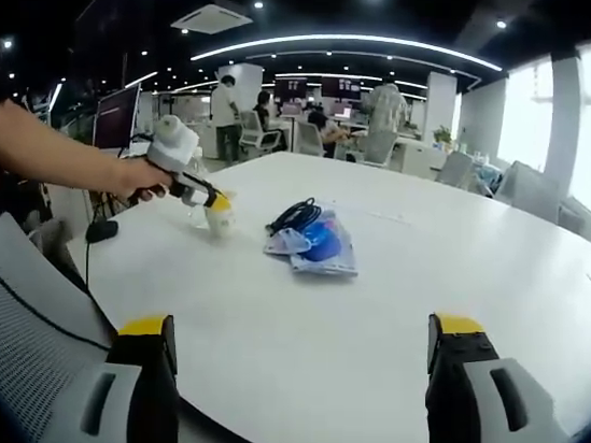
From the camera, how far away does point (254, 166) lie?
97.1 centimetres

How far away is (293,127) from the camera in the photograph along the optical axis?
345.1cm

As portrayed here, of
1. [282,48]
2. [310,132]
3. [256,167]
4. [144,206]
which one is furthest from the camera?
[282,48]

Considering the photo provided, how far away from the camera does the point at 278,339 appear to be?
0.26 meters

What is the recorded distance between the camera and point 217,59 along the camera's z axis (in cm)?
446.4

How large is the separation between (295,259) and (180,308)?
205 millimetres

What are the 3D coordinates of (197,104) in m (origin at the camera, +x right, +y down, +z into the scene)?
(-2.512, -2.970, 4.871)

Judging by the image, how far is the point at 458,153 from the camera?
1268mm

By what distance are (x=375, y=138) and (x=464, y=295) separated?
2400 millimetres

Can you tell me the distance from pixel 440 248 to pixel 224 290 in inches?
18.25

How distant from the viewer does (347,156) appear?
7.856 feet

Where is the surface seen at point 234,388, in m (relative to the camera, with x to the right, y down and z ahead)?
(-0.067, 0.180, 0.189)

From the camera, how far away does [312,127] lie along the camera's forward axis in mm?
2428

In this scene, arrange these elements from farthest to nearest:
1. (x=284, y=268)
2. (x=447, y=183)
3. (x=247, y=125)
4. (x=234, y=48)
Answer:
(x=234, y=48) → (x=247, y=125) → (x=447, y=183) → (x=284, y=268)

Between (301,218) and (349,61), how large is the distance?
5974 mm

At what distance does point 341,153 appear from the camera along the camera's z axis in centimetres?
245.2

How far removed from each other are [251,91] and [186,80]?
6.417 ft

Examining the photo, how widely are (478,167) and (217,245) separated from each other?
3.03 m

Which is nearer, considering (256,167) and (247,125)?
(256,167)

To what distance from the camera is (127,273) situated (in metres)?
0.33

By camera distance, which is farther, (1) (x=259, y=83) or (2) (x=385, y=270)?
(1) (x=259, y=83)

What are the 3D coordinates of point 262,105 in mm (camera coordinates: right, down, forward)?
(-461, -1577, 2800)
